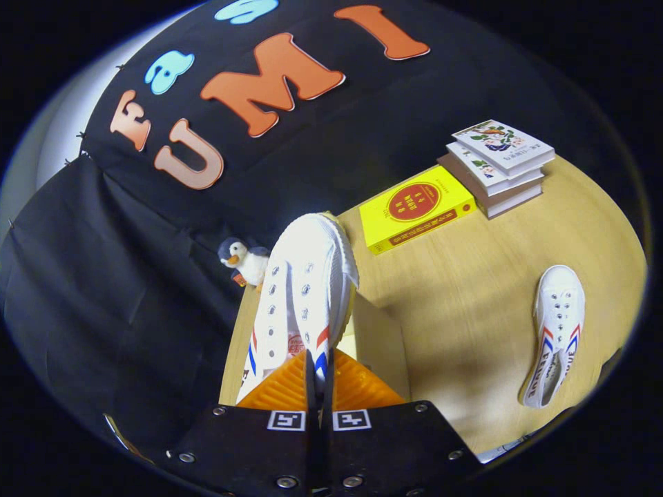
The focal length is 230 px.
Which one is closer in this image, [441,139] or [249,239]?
[441,139]

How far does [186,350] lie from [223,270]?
1.587 ft

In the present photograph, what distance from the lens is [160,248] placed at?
85.6 cm

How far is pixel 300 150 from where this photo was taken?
0.654 meters

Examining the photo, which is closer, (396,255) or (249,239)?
(396,255)

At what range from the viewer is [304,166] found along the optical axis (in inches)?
27.40

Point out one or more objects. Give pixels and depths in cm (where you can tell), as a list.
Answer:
- pale flat panel (377, 338): 24.6 cm
- white canvas shoe (304, 290)
- small penguin plush (242, 261): 64.9 cm
- yellow book (415, 207): 47.8 cm
- wooden table (456, 310): 31.0 cm

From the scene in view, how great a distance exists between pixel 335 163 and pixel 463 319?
2.008 feet

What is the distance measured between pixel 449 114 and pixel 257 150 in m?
0.624

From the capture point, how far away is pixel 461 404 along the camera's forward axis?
19.2 centimetres

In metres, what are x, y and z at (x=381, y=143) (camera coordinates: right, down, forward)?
(0.155, -0.367, 0.608)

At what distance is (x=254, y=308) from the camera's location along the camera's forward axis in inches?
26.01

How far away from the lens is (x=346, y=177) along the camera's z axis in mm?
714

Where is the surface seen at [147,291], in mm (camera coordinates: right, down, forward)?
(-808, 210, 738)

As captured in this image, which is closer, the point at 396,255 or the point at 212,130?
the point at 396,255

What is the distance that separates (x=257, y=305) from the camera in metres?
0.663

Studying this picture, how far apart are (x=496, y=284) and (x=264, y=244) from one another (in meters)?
0.927

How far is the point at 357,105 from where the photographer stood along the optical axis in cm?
52.1
